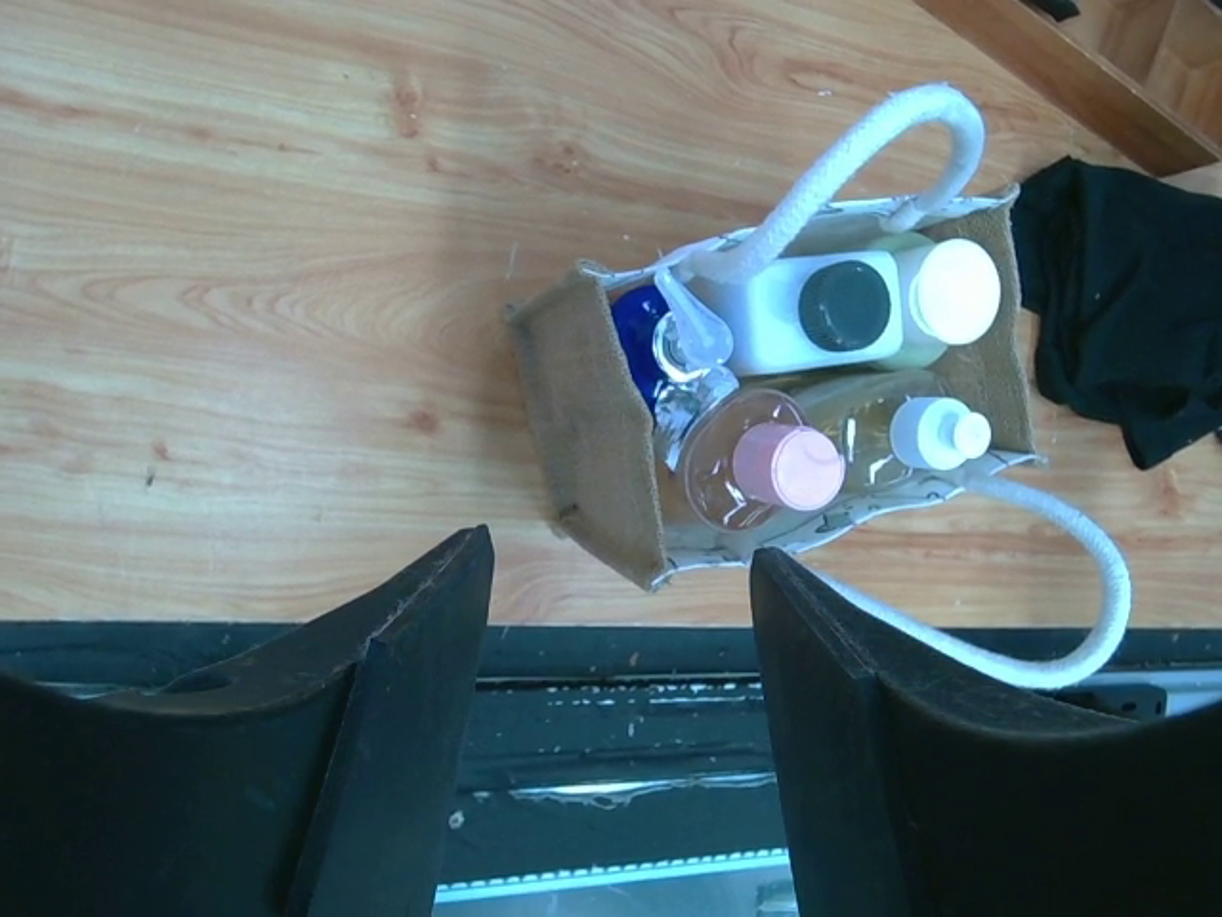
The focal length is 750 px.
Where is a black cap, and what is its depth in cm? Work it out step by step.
Location: (842, 300)
Opposite edges: (799, 305), (890, 305)
Size in pixels = 890 - 799 = 91 px
Real size ≈ 3.7 cm
Depth = focal length · real size / size in pixels = 750 · 3.7 / 91 = 30.5 cm
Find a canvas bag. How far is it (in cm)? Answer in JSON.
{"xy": [592, 425], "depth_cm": 34.3}
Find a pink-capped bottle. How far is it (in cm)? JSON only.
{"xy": [753, 459], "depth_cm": 27.3}
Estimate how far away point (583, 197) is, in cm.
43.5
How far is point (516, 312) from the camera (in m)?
0.403
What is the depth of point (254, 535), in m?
0.393
